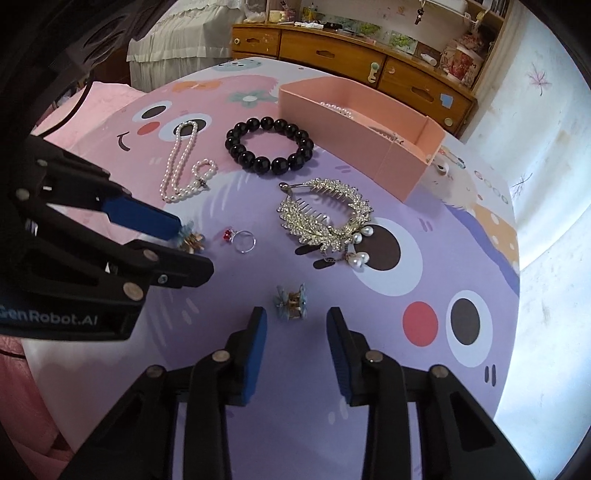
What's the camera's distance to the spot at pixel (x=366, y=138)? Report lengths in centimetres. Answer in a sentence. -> The camera is separated from the spot at pixel (x=366, y=138) by 17.4 cm.
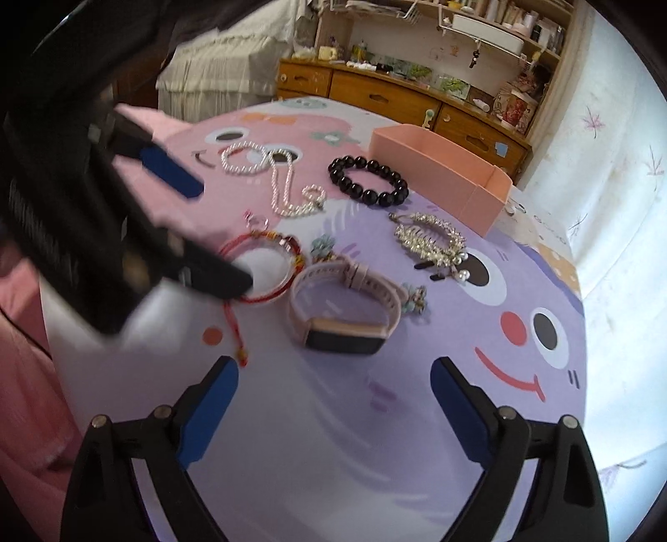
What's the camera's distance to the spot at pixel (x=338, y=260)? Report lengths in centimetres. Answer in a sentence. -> The camera is separated from the spot at pixel (x=338, y=260) by 16.4 cm.
